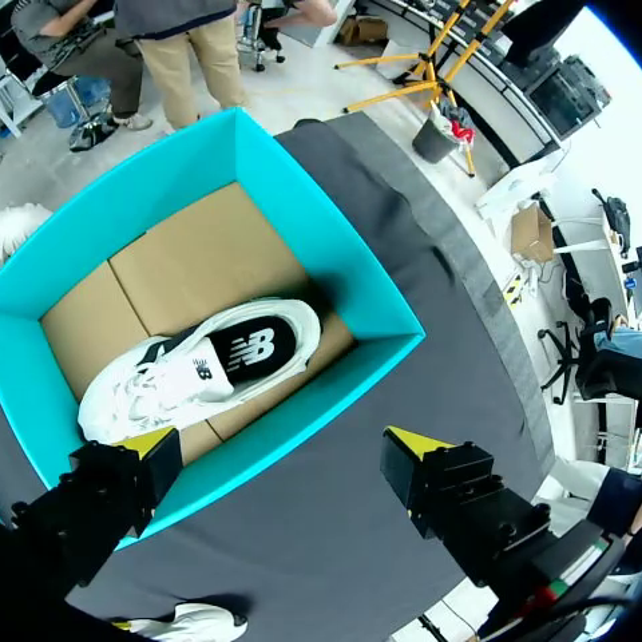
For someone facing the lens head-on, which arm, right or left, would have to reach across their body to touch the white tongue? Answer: Left.
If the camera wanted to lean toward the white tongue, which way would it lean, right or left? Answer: Left.
